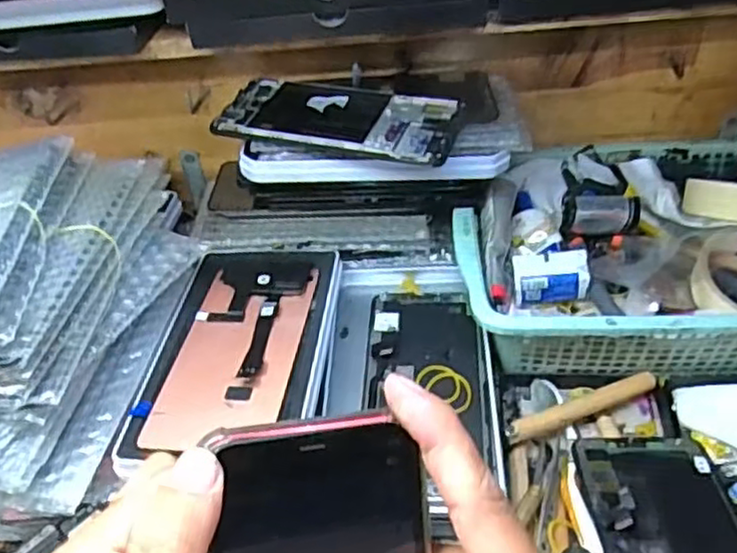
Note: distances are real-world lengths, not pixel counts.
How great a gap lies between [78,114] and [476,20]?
0.305 metres

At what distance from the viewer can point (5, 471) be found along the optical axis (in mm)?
337

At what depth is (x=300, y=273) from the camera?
46.5cm

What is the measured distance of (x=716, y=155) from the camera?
1.728 ft

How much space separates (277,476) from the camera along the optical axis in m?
0.231

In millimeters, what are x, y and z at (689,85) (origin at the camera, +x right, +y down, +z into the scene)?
(225, -134, 503)

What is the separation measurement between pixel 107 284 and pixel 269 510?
0.211 m

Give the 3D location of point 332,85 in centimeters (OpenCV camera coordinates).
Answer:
(-2.5, -13.1, 48.3)

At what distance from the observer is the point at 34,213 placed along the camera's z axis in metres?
0.368

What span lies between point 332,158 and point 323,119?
25mm

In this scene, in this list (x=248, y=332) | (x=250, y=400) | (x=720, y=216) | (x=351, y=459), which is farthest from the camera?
(x=720, y=216)

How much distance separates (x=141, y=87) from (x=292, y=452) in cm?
37.1

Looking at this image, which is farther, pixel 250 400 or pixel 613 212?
pixel 613 212

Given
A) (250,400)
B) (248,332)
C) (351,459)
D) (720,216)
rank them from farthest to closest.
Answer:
1. (720,216)
2. (248,332)
3. (250,400)
4. (351,459)

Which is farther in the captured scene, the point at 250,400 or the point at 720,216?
the point at 720,216

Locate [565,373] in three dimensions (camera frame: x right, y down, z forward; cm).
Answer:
(12.5, 6.2, 45.1)

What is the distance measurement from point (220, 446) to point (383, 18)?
0.910ft

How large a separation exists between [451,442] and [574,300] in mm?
265

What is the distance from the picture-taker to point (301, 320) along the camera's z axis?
0.434m

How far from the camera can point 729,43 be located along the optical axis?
0.484 metres

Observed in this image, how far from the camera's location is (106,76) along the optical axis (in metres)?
0.507

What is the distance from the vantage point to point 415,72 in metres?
0.494

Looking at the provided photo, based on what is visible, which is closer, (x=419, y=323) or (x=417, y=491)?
(x=417, y=491)
